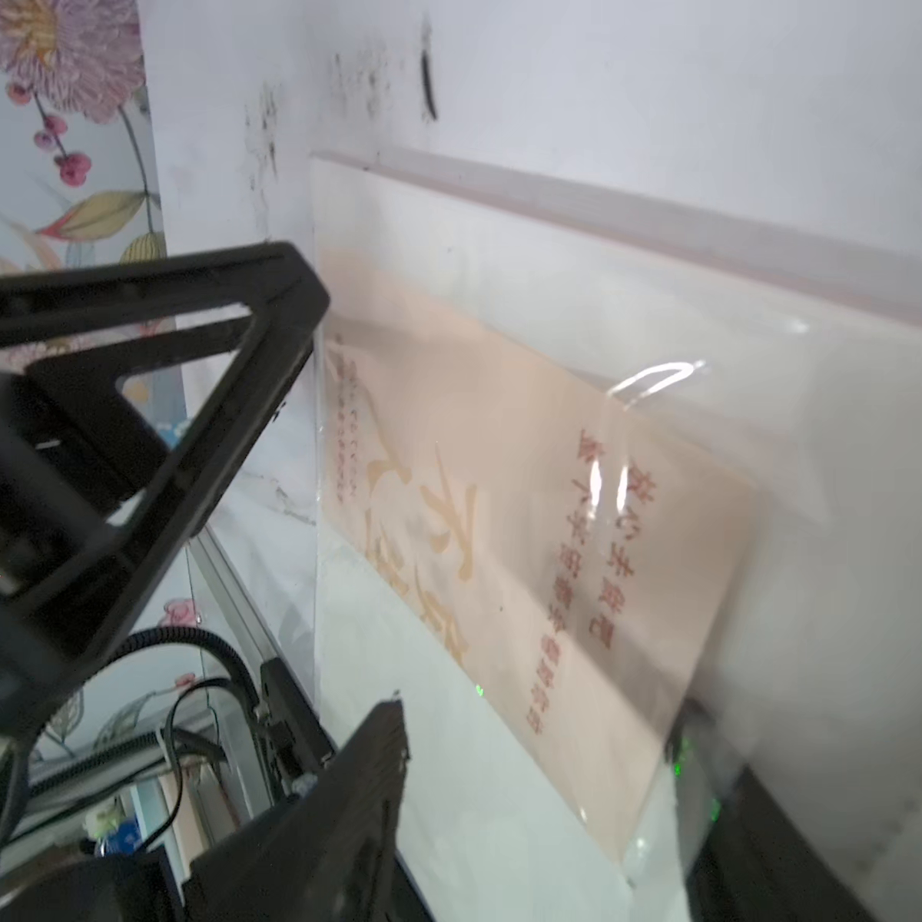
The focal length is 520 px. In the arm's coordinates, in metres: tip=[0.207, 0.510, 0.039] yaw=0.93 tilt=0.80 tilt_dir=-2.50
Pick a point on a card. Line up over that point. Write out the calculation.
Card: pixel (532, 560)
Where the gripper would land: (594, 690)
Offset right in the picture: about -0.018 m
Offset up in the picture: about 0.022 m
Picture right, in the arm's axes = (cos(yaw), sin(yaw)) = (cos(0.93), sin(0.93)) = (0.598, 0.802)
Picture up, in the arm's axes = (-sin(yaw), cos(yaw)) = (-0.802, 0.598)
Move = offset right * picture right + offset up * picture up = -0.018 * (0.598, 0.802) + 0.022 * (-0.802, 0.598) = (-0.028, -0.001) m
New position = tip + move = (0.207, 0.510) + (-0.028, -0.001) = (0.179, 0.509) m
Distance to move = sqrt((-0.028)^2 + (-0.001)^2) = 0.028 m
Lined up already (within 0.02 m)? 0.028 >= 0.02, so no
